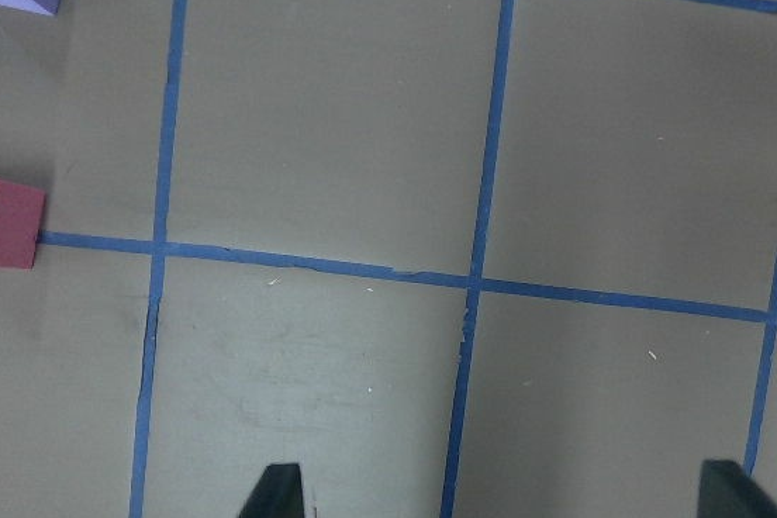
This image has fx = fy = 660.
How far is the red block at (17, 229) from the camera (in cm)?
47.7
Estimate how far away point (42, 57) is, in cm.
48.0
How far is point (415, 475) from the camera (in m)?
0.520
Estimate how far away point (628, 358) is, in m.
0.520
